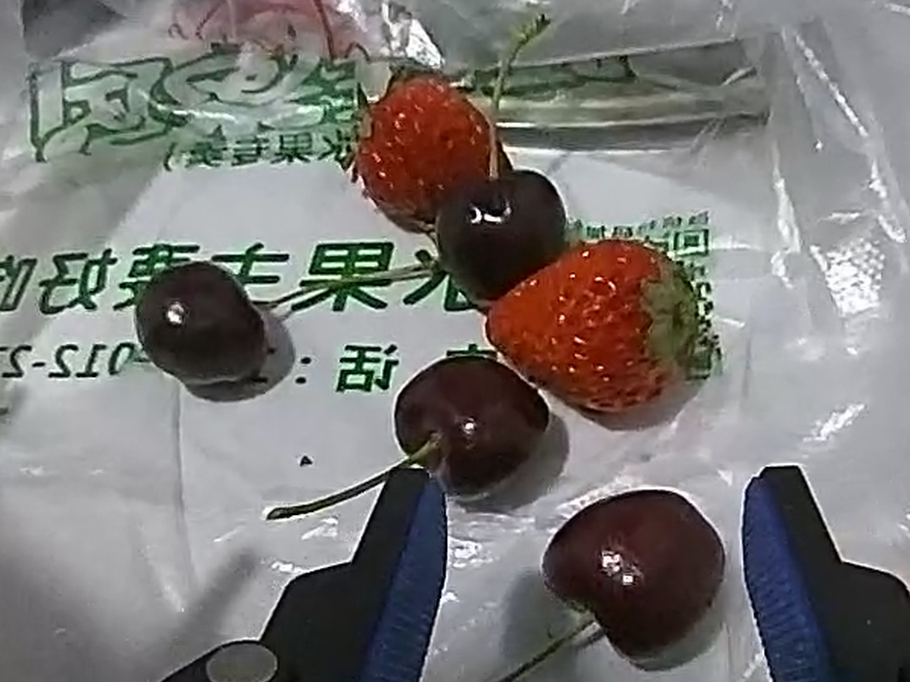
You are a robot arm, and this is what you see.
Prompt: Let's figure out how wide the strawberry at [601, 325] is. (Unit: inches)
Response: Approximately 1.3 in.

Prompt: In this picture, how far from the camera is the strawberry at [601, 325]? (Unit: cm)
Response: Approximately 16.5 cm.

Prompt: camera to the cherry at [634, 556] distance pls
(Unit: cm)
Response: Approximately 13.9 cm.

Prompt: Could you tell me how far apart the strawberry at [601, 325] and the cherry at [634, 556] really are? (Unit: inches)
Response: Approximately 1.7 in.

